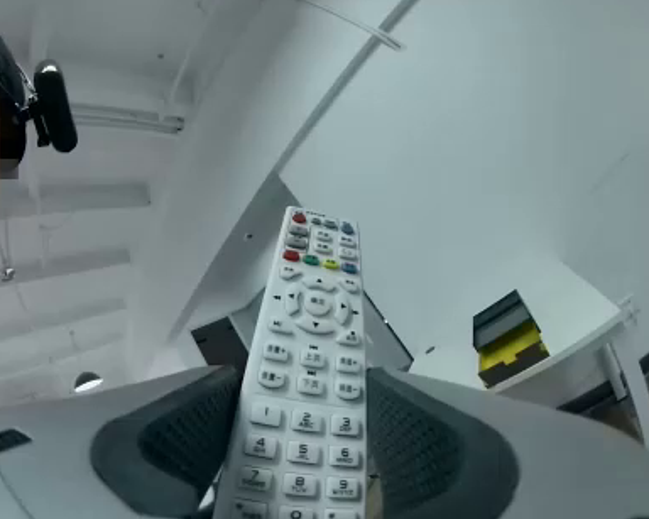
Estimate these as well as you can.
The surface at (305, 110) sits 1.3 m from the camera.
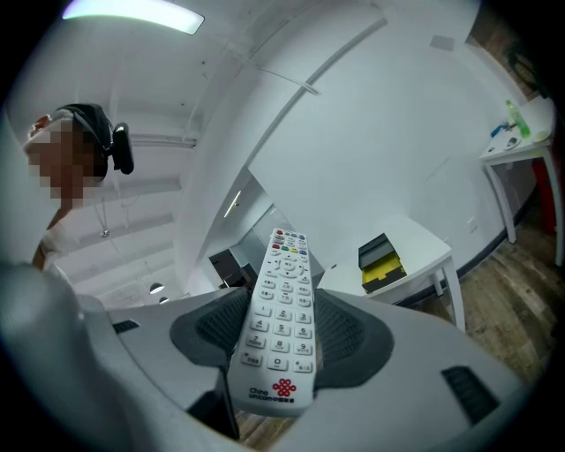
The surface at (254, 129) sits 1.2 m from the camera.
